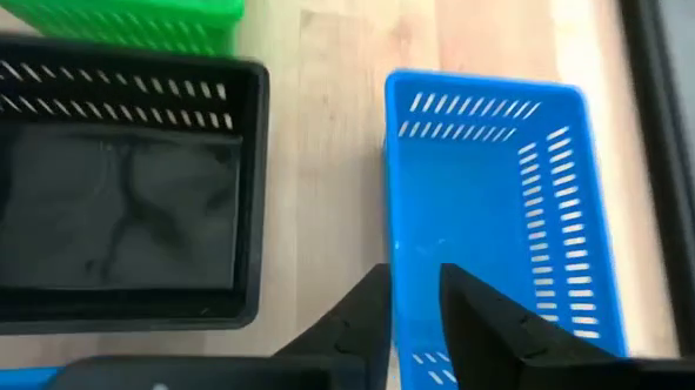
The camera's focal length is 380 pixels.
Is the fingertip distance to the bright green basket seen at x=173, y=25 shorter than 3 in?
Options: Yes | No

No

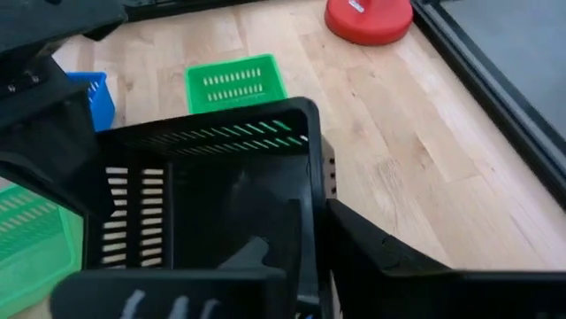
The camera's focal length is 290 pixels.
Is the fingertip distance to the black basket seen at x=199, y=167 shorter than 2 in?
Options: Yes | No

No

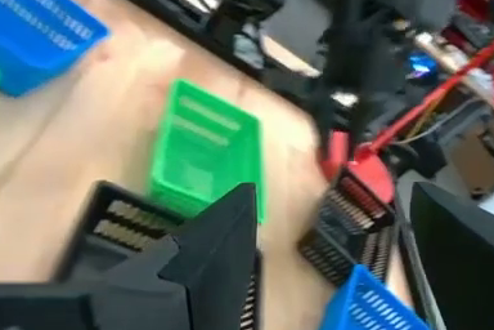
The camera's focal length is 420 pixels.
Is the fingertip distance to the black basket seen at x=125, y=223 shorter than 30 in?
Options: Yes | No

Yes

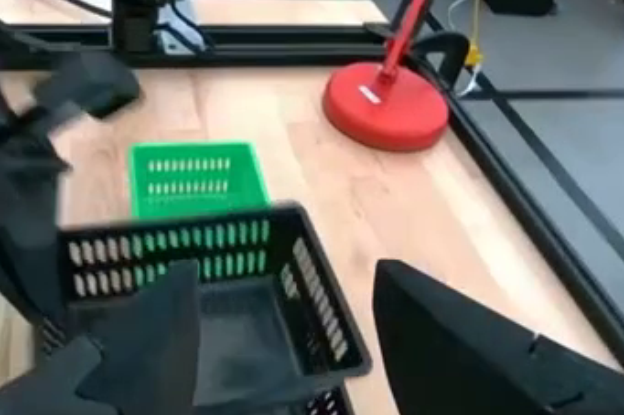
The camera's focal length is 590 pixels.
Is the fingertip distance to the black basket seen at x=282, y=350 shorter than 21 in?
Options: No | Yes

Yes

